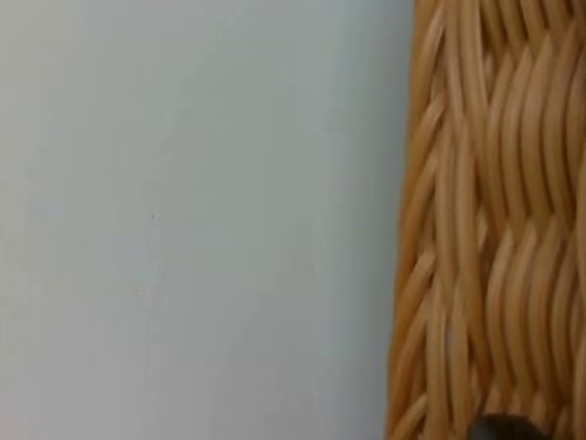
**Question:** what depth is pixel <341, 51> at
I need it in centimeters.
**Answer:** Depth: 28.2 cm.

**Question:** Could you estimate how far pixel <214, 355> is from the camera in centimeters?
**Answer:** Estimated at 24.7 cm.

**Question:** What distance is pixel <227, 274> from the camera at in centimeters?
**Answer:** Pixel <227, 274> sits about 25.1 cm away.

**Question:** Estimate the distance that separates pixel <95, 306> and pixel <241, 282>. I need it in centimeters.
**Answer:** I'd say 4.6 cm.

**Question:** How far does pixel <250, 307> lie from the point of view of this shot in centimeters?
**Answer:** That's 25.6 cm.

